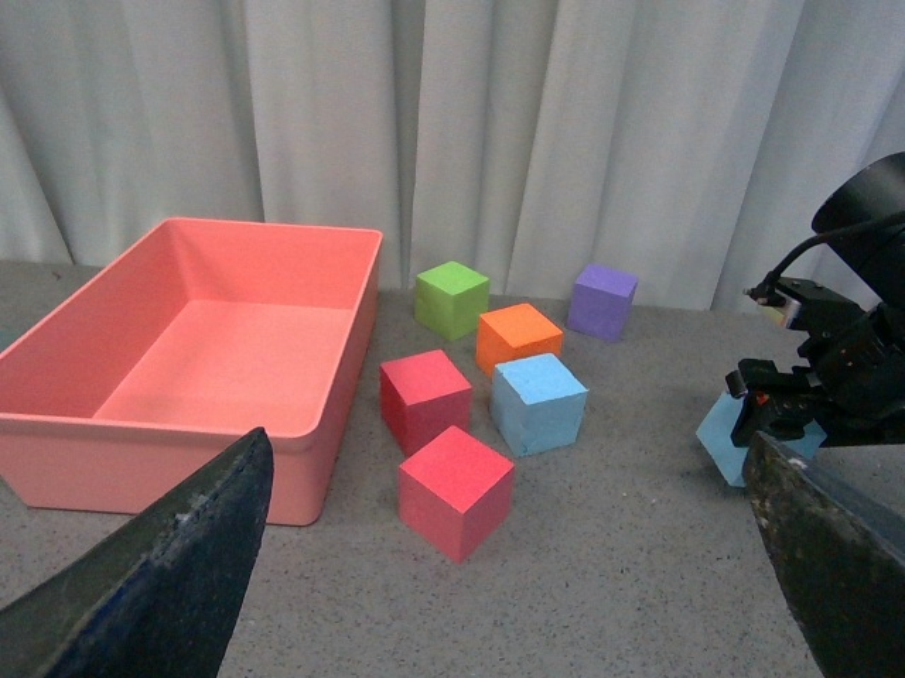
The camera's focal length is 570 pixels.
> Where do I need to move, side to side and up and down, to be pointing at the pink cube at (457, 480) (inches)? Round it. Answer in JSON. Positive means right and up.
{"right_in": 0, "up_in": -8}
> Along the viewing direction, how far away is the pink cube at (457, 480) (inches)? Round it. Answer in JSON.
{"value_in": 15}
